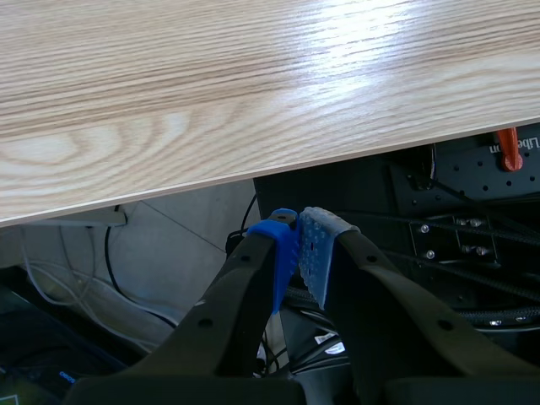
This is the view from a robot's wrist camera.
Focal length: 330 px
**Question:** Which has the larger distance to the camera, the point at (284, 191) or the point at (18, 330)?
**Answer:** point at (18, 330)

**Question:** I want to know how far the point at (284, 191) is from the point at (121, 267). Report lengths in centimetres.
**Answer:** 64.8

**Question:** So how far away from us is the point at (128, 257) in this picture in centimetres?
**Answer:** 86.6

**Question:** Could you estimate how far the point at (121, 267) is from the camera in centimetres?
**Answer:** 86.4

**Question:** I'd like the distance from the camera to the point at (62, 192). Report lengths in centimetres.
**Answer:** 15.2

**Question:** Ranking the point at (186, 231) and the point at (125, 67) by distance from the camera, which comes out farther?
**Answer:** point at (186, 231)

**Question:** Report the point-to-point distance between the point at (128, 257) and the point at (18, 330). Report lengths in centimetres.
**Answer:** 28.0

